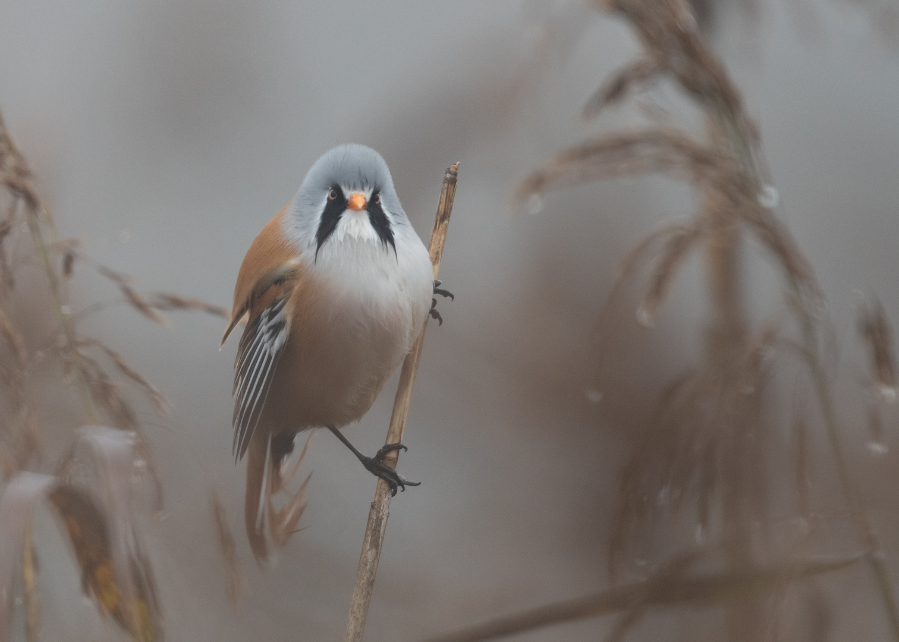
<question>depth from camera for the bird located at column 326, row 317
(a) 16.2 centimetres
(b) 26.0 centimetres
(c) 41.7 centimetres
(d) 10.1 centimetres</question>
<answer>(b)</answer>
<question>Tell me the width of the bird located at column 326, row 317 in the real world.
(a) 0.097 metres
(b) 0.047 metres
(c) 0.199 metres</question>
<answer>(b)</answer>
